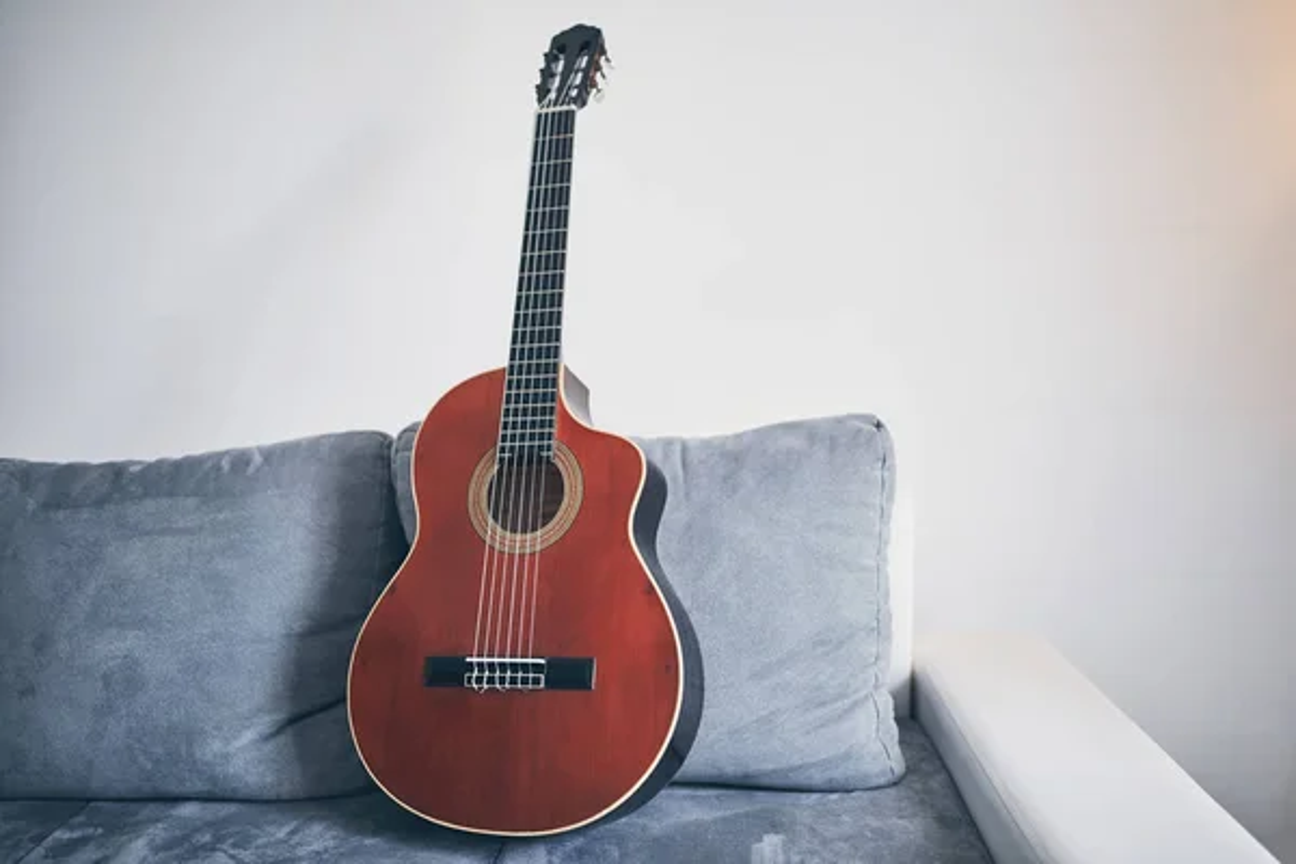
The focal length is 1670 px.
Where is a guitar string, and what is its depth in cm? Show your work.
Pixel: (525, 426)
Opposite edges: (508, 681), (551, 115)
Size in the image = sqrt((551 - 508)^2 + (681 - 115)^2) = 568 px
True size: about 71.2 cm
Depth = focal length * true size / size in the image = 1670 * 71.2 / 568 = 209.3 cm
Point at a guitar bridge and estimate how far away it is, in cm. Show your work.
Pixel: (508, 672)
Opposite edges: (424, 672), (592, 672)
Size in the image = 592 - 424 = 168 px
True size: about 19.1 cm
Depth = focal length * true size / size in the image = 1670 * 19.1 / 168 = 189.9 cm
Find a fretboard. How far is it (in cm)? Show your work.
Pixel: (538, 299)
Opposite edges: (525, 459), (556, 109)
Size in the image = sqrt((556 - 525)^2 + (459 - 109)^2) = 351 px
True size: about 44.0 cm
Depth = focal length * true size / size in the image = 1670 * 44.0 / 351 = 209.3 cm
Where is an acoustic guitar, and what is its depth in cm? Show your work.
Pixel: (530, 571)
Opposite edges: (517, 830), (562, 33)
Size in the image = sqrt((562 - 517)^2 + (830 - 33)^2) = 798 px
True size: about 92.2 cm
Depth = focal length * true size / size in the image = 1670 * 92.2 / 798 = 192.9 cm
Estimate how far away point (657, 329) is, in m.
2.52
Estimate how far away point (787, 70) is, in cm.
248.4
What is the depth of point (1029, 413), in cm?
240.7
